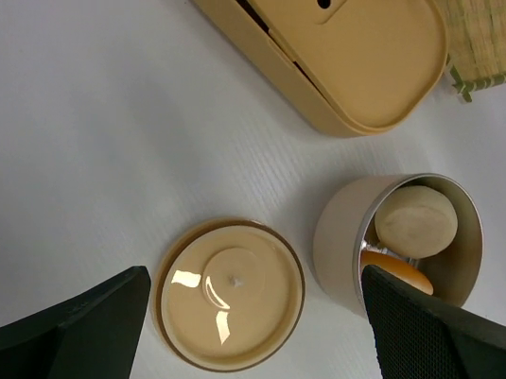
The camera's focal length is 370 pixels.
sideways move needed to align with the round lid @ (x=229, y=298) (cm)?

It's 1.6 cm to the left.

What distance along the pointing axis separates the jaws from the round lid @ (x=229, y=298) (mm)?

About 51 mm.

